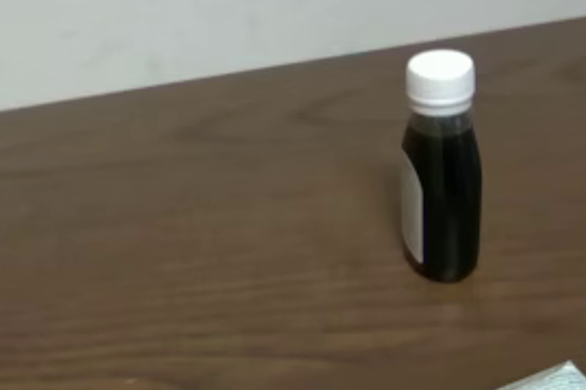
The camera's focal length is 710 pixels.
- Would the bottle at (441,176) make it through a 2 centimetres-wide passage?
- No
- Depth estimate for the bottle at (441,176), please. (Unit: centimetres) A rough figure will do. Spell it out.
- Thirty-three centimetres
